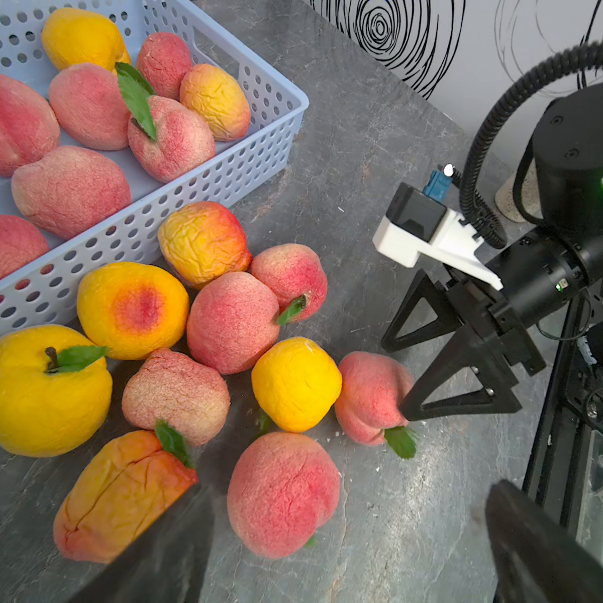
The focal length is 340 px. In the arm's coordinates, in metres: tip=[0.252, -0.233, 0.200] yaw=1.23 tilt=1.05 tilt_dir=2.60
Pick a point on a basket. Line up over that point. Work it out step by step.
Basket: at (6, 306)
Where the gripper would land: (280, 509)
Offset right in the picture ≈ -0.176 m
Offset up in the picture ≈ 0.099 m
Picture right, in the arm's axes = (cos(yaw), sin(yaw)) = (cos(1.23), sin(1.23)) = (0.334, 0.942)
Picture up, in the arm's axes = (-sin(yaw), cos(yaw)) = (-0.942, 0.334)
Move = offset right × picture right + offset up × picture up = -0.176 × (0.334, 0.942) + 0.099 × (-0.942, 0.334) = (-0.152, -0.133) m
New position = tip + move = (0.252, -0.233) + (-0.152, -0.133) = (0.100, -0.366) m
Distance to move = √((-0.152)² + (-0.133)²) = 0.202 m
Lined up before the move (within 0.02 m)? 0.202 ≥ 0.02, so no
